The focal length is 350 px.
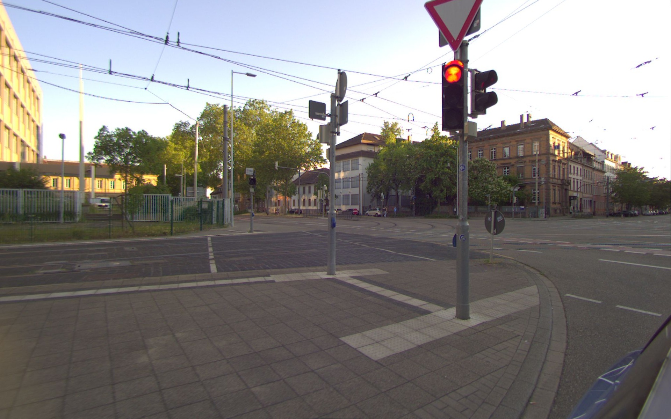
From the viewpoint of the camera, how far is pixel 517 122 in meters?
74.8

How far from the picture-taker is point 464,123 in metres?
4.40

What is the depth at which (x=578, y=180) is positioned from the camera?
237 feet

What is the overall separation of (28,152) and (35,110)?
8.53 metres

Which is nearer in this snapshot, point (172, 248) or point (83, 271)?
point (83, 271)

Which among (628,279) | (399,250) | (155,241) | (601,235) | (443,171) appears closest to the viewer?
(628,279)

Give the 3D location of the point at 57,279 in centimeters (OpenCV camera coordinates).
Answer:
(-499, 130, 633)

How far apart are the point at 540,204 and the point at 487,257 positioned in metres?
55.7

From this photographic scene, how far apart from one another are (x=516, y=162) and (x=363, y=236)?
61.2m

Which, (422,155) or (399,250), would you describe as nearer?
(399,250)

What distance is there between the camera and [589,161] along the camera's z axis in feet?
261

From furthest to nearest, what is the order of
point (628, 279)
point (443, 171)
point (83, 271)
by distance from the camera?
1. point (443, 171)
2. point (83, 271)
3. point (628, 279)

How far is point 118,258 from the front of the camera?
899 centimetres

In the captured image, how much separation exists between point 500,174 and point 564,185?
12384 mm

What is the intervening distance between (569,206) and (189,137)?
76.5 meters

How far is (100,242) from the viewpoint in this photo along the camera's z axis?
1300 centimetres

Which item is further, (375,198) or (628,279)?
(375,198)

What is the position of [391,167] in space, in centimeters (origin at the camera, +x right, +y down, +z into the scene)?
(1006, -606, 5756)

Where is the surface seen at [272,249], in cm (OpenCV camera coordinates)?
(-185, 133, 1092)

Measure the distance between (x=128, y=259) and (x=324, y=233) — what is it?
9807 millimetres

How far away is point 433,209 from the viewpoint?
58696 millimetres

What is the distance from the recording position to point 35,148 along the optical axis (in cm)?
5604

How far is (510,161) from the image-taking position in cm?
6669
